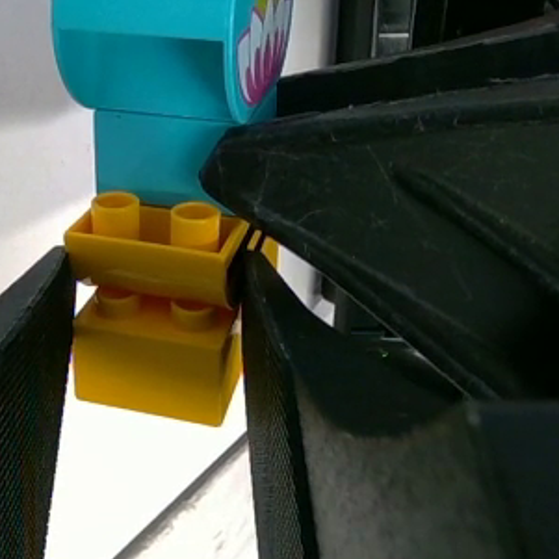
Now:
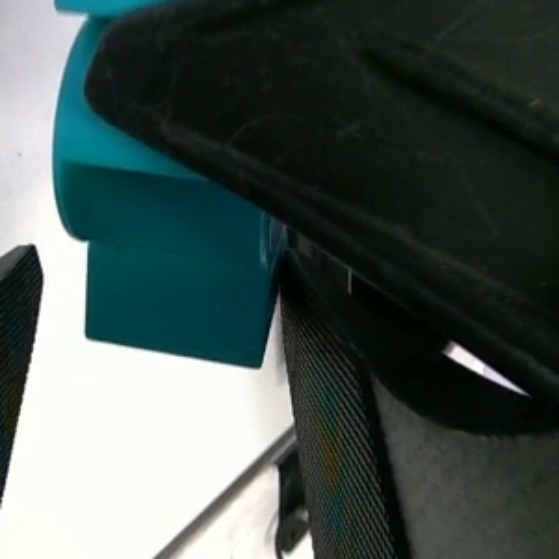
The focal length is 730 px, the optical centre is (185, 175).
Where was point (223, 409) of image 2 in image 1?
hidden
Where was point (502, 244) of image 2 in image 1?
moved
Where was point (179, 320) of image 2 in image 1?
moved
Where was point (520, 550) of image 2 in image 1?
on the gripper
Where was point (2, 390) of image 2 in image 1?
on the gripper
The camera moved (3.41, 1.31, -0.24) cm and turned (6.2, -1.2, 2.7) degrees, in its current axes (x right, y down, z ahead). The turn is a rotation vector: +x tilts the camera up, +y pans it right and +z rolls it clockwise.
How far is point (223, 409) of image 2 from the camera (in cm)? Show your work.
Same point in image 1: hidden, so can't triangulate
Estimated depth ~ 40.3 cm
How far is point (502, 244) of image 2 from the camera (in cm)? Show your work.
Same point in image 1: it moved, so can't triangulate
Estimated depth ~ 7.8 cm
